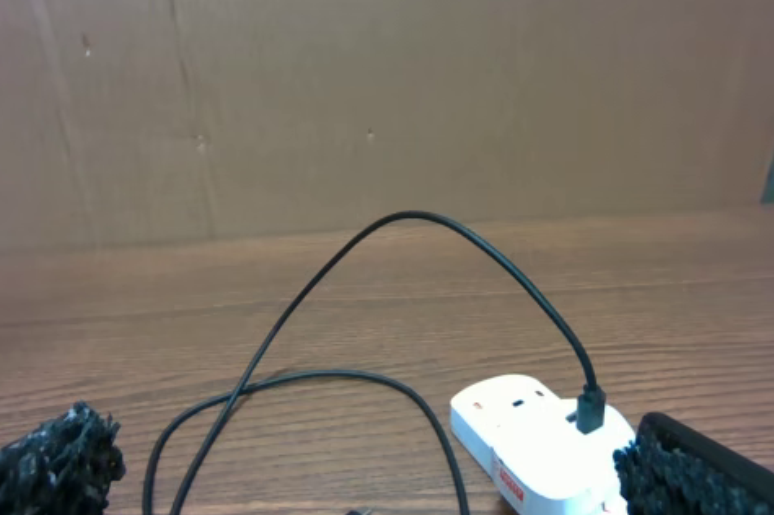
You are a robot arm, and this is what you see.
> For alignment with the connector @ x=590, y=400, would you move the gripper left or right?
right
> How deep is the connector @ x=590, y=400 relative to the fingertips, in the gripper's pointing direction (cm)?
12.9 cm
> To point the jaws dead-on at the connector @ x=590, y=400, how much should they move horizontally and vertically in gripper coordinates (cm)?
10.1 cm to the right, 10.3 cm down
